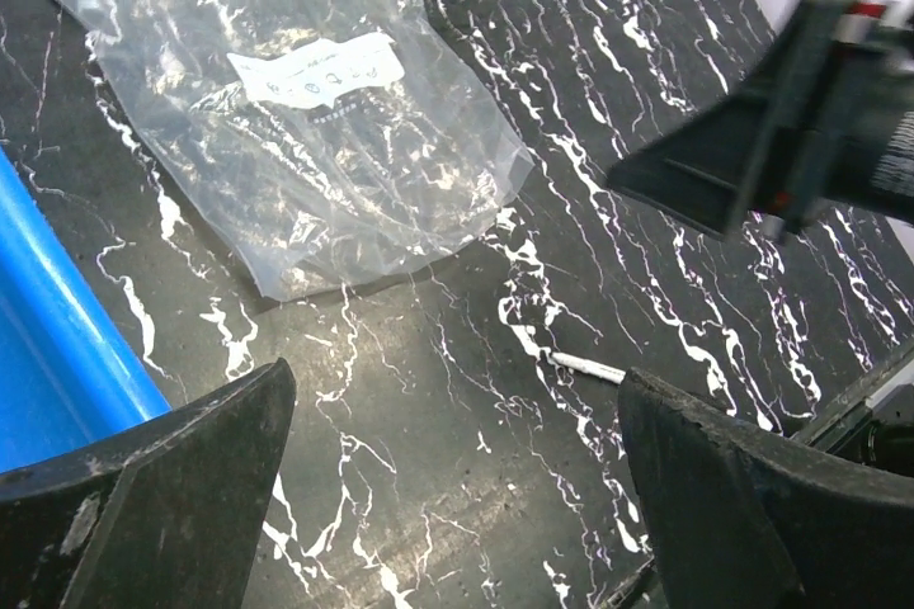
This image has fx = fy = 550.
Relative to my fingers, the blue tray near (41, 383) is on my left.
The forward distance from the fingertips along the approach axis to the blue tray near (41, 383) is 7 cm.
